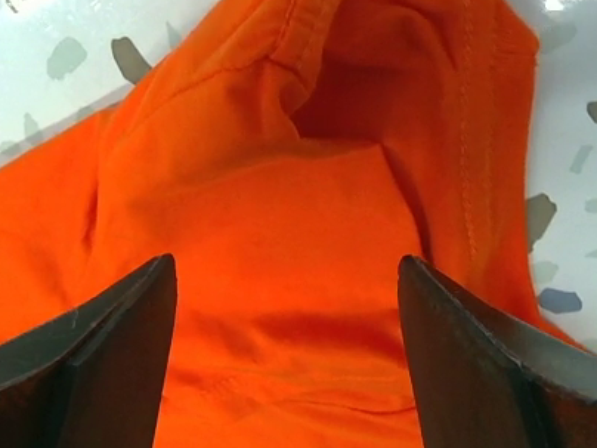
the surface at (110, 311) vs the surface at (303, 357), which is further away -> the surface at (303, 357)
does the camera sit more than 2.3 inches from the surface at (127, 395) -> yep
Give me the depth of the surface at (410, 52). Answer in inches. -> 6.4 inches
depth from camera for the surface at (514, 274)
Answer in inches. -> 8.1 inches
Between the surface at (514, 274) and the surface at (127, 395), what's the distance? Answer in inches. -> 5.8 inches
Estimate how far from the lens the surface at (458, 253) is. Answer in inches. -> 7.4 inches
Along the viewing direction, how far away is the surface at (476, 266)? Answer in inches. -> 7.5 inches
